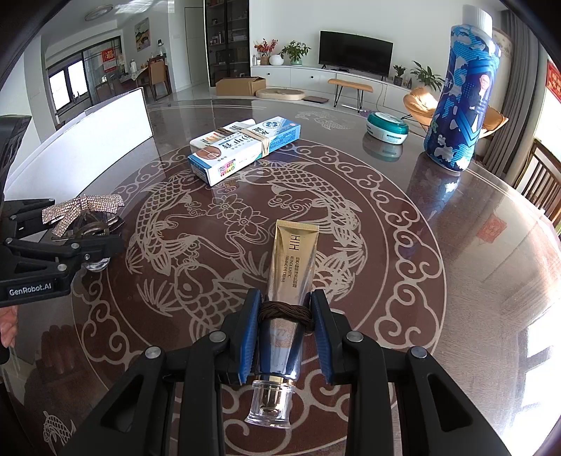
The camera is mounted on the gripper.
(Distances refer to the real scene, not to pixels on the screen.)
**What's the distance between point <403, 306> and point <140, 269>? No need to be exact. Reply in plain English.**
Just about 8 inches.

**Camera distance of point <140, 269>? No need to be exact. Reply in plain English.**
Point <140, 269> sits about 6 inches away.

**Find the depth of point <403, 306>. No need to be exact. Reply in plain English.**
About 5 inches from the camera.

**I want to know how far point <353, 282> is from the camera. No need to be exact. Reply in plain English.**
The depth is 5 inches.

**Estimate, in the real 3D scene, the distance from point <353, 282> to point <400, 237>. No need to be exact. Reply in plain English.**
Straight line: 3 inches.

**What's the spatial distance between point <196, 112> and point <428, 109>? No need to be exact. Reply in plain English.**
Approximately 73 inches.

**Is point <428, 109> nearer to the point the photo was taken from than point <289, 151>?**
No

